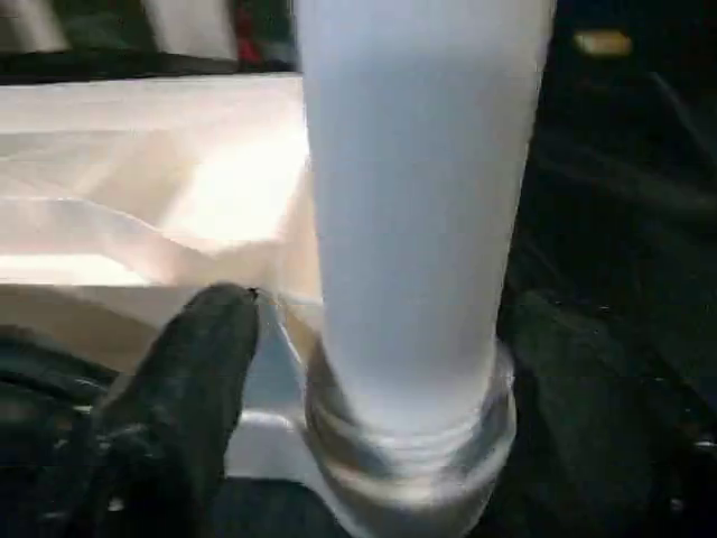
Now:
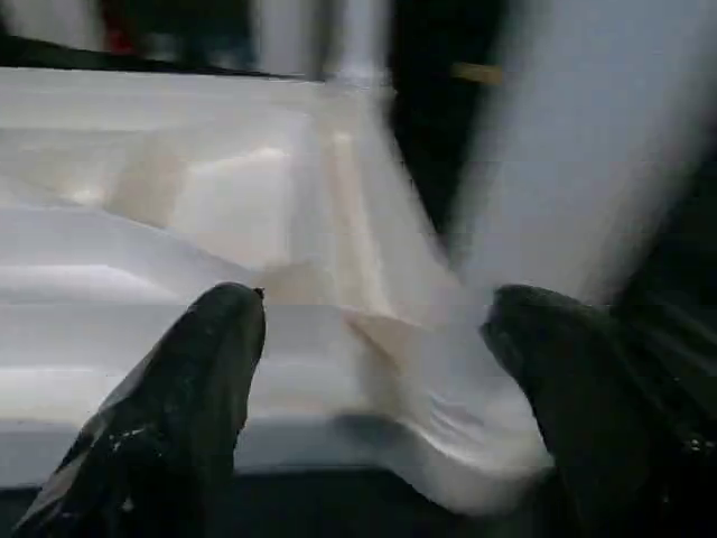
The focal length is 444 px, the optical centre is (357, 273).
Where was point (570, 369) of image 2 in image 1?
on the gripper
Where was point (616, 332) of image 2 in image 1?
on the gripper
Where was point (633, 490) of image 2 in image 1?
on the gripper
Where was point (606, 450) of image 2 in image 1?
on the gripper
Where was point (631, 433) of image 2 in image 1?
on the gripper
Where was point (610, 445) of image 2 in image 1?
on the gripper
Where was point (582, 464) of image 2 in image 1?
on the gripper
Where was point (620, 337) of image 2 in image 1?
on the gripper
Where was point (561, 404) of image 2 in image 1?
on the gripper
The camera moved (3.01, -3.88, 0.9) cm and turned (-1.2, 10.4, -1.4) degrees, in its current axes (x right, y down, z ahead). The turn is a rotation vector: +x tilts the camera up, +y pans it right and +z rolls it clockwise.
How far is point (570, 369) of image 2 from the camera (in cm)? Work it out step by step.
Same point in image 1: it moves with the camera, so can't triangulate
Depth by eye ≈ 8.1 cm
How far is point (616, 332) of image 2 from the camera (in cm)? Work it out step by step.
Same point in image 1: it moves with the camera, so can't triangulate
Depth by eye ≈ 7.7 cm
